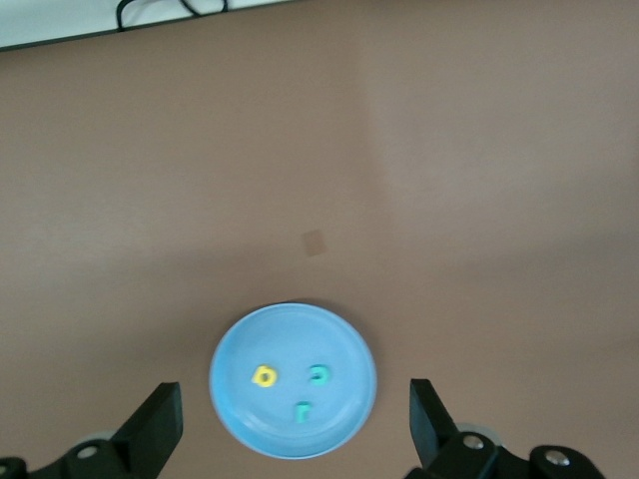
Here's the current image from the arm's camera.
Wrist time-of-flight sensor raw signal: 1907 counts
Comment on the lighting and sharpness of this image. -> The lighting is soft and somewhat dim, and the picture looks slightly soft in detail.
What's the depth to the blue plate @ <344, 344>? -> 47.7 centimetres
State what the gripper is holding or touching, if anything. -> The gripper isn't holding anything; its fingers are apart and empty.
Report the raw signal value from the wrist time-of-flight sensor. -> 1907 counts
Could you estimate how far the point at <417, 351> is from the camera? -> 48.5 centimetres
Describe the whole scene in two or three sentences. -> A round blue plate holding one yellow and two teal letter- or number-shaped pieces sits on a plain tan surface. Two black gripper fingers reach in from the bottom corners. At the top left, a dark cable lies on a pale area beyond the edge of the tan surface.
